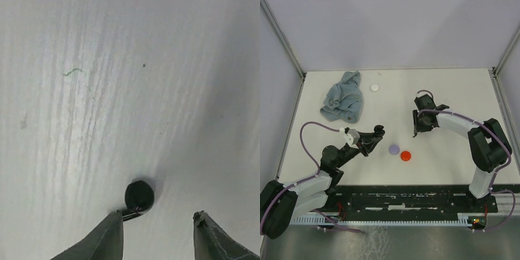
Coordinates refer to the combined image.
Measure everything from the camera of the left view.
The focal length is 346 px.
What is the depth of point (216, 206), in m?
0.180
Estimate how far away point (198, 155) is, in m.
0.170
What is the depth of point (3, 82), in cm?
16.7
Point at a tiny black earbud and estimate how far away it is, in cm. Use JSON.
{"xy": [138, 194], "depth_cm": 17.8}
